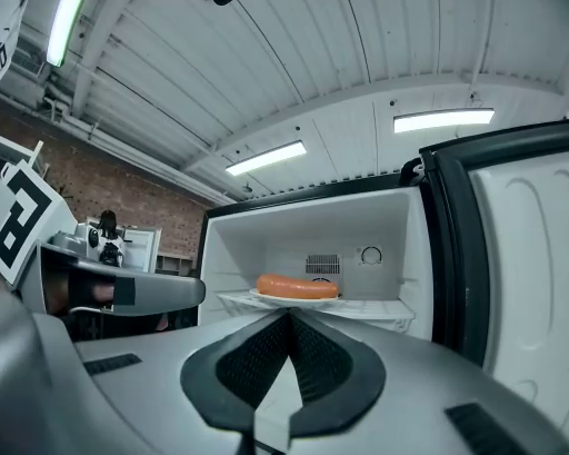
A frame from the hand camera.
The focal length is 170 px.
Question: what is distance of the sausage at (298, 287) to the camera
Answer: 26.6 centimeters

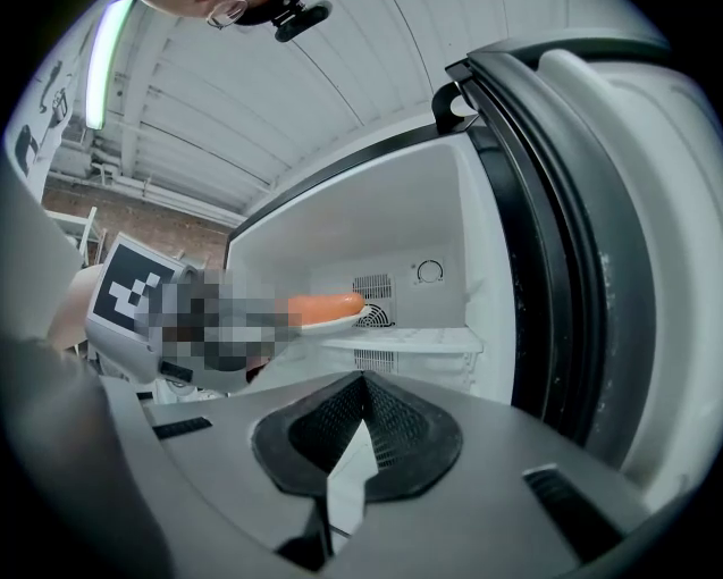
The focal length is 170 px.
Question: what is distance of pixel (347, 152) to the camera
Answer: 142.4 centimeters

